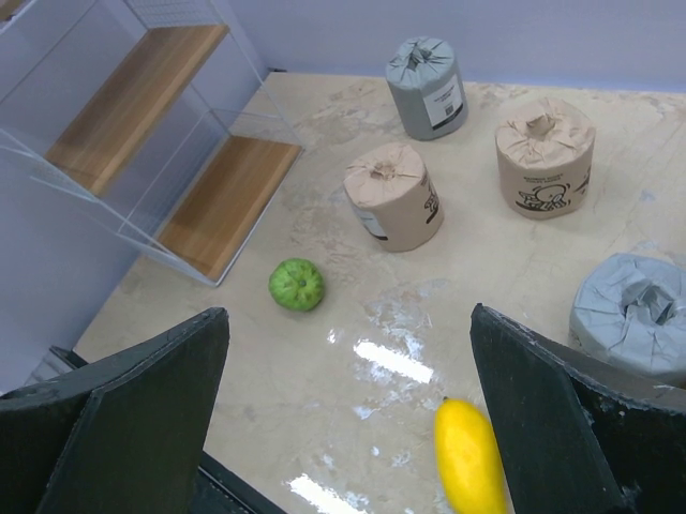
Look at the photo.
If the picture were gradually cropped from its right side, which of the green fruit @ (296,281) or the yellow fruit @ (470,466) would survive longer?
the green fruit
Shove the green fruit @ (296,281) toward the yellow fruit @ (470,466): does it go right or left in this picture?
right
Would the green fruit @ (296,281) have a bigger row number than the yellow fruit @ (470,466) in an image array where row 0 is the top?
no
